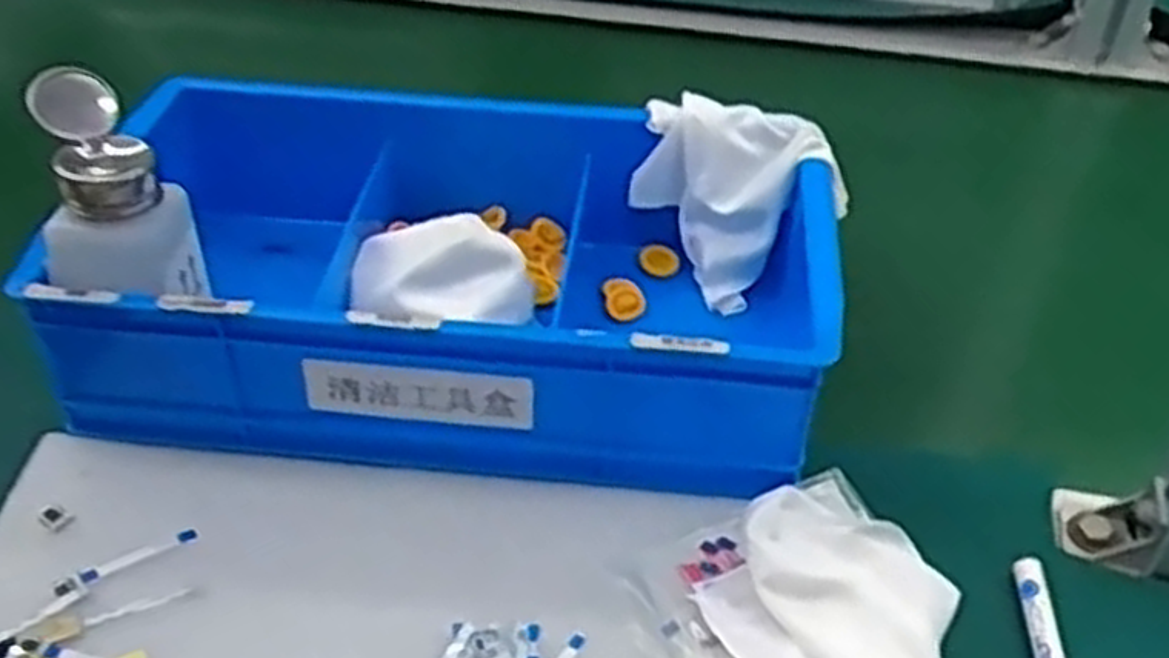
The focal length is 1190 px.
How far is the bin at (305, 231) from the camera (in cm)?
60.4
